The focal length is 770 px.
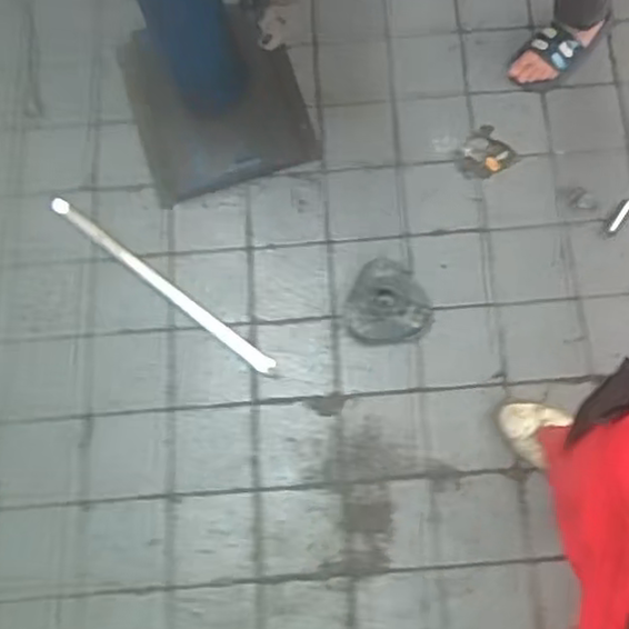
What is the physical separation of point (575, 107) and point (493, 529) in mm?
855

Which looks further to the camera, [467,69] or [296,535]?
[467,69]

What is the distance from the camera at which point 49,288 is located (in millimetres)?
1548

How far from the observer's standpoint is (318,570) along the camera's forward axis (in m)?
1.330

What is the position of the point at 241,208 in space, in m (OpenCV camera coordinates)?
(-0.142, -0.211, 1.549)

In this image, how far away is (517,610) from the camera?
126.0 cm

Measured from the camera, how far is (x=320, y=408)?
1.415 metres

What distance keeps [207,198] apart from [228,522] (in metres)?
0.635

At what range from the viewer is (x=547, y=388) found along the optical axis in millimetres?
1372

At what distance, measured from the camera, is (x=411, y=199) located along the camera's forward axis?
4.968 feet

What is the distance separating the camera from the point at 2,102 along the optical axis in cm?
171.0

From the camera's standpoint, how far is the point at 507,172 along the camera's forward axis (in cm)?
150.9

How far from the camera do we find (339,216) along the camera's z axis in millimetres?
1519

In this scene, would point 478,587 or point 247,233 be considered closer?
point 478,587

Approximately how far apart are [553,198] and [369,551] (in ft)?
2.486

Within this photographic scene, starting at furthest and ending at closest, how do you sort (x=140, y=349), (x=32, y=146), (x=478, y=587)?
1. (x=32, y=146)
2. (x=140, y=349)
3. (x=478, y=587)

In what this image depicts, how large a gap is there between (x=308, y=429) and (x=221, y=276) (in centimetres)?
34.3

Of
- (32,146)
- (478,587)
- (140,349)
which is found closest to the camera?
(478,587)

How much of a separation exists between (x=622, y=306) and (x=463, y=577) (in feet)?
1.885

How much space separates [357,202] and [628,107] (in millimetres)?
590

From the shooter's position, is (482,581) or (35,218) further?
(35,218)

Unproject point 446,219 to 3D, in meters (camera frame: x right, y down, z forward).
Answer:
(0.259, -0.186, 1.492)

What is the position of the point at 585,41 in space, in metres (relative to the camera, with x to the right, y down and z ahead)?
(0.544, -0.549, 1.502)
